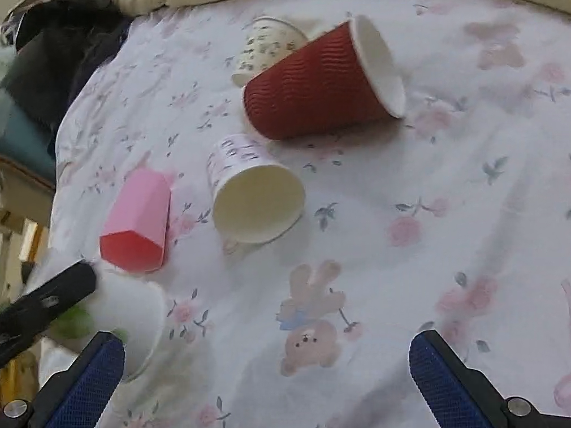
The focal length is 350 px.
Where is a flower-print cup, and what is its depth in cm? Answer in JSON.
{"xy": [259, 197], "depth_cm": 24.6}
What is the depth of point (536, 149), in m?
0.17
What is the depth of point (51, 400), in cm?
7.0
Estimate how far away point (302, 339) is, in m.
0.23
